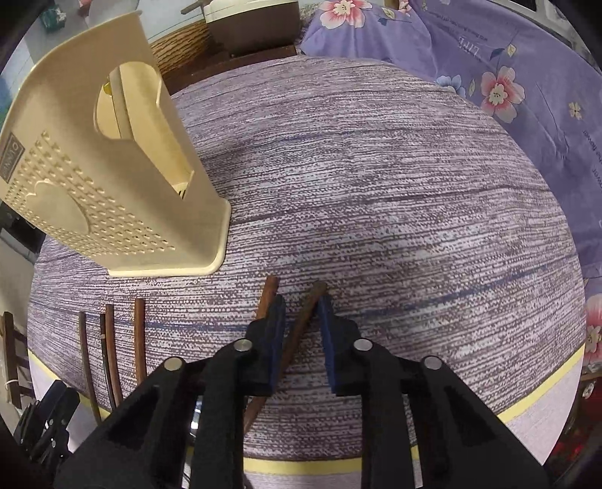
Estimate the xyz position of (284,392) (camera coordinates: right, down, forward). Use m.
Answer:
(-0.010, 0.082, 0.108)

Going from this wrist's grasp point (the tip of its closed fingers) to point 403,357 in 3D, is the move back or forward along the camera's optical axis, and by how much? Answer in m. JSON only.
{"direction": "back", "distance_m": 0.023}

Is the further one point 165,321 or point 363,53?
point 363,53

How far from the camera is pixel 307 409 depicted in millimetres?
102

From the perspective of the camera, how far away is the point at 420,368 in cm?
6.4

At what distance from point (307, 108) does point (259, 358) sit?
9.53 inches

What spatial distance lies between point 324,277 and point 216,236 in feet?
0.248

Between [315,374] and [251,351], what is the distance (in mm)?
54

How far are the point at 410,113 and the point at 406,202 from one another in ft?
0.421

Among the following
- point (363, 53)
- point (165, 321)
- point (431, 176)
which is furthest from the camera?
point (363, 53)

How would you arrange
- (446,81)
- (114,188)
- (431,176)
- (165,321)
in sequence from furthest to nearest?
(446,81)
(431,176)
(165,321)
(114,188)

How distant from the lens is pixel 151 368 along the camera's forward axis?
0.394 feet

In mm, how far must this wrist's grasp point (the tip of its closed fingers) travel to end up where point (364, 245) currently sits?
53

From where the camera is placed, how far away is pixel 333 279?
0.135 meters

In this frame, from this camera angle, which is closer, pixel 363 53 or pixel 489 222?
pixel 489 222

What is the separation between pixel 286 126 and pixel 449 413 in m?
0.244

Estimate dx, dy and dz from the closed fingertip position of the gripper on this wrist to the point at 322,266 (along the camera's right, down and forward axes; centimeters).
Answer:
(1.1, -2.2, 1.1)

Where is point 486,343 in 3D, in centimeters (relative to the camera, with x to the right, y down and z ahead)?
(11.1, 6.0, 9.6)

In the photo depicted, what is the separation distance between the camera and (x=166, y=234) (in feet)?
0.345

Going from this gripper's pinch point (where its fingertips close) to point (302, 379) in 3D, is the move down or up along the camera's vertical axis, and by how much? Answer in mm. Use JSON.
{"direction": "down", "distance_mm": 38}

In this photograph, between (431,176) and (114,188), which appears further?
(431,176)

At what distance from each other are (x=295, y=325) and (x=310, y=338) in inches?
0.44

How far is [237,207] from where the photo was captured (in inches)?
6.77

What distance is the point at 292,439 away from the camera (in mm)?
93

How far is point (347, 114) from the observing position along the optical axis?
209 mm

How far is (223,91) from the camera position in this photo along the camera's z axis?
29.2 cm

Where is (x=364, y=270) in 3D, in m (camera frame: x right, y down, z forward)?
(0.037, 0.017, 0.134)
